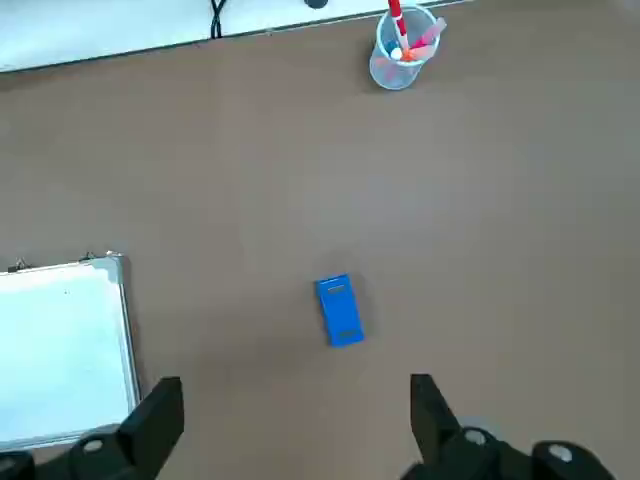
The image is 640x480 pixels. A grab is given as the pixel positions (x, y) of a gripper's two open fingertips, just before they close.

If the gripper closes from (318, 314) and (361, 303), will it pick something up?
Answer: Yes

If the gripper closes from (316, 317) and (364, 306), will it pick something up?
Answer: Yes

